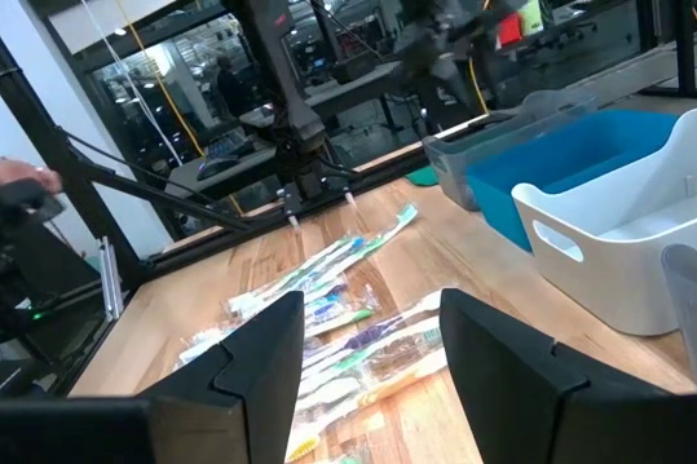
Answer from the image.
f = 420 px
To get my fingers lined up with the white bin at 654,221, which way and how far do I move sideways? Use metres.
That's 0.276 metres right.
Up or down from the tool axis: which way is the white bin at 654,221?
Move the gripper down.
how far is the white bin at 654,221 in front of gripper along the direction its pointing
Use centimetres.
26.2 centimetres forward.
